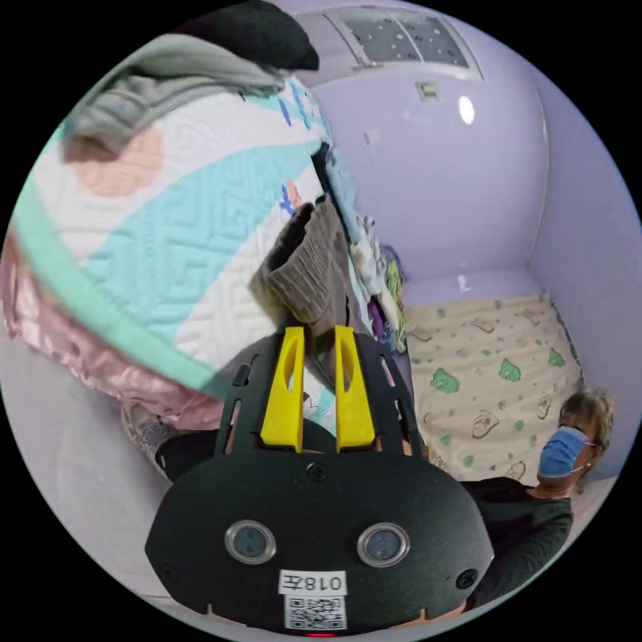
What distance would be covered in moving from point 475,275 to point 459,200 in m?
1.242

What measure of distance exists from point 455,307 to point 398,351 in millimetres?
956

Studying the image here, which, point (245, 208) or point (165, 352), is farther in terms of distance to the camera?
point (245, 208)

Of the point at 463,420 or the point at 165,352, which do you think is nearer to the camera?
the point at 165,352

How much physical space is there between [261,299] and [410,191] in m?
2.136

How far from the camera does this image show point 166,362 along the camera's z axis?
10.0 cm

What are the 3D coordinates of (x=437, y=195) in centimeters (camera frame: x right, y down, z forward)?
(122.0, -138.0, 148.5)

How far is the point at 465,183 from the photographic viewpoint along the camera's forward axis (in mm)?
1279

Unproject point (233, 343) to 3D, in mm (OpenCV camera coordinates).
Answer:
(-79, 16, 152)

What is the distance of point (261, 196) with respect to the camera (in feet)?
0.562

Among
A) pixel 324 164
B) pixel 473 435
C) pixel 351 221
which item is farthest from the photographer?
pixel 473 435

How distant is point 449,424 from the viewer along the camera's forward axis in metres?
1.418

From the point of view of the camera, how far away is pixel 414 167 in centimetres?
129.8

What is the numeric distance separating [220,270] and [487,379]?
2.283 m

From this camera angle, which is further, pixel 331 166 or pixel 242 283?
pixel 331 166

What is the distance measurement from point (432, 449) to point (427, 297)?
6.025 feet

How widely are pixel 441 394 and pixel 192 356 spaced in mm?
2052

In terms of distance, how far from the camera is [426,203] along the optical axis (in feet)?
5.219

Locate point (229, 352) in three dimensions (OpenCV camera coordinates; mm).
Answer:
(-81, 24, 149)

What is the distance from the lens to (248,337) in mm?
168

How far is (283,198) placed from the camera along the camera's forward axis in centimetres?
22.2

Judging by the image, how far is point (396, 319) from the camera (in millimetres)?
1418

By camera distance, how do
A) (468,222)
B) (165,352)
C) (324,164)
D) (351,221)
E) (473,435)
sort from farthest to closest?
(468,222) > (473,435) > (351,221) > (324,164) > (165,352)
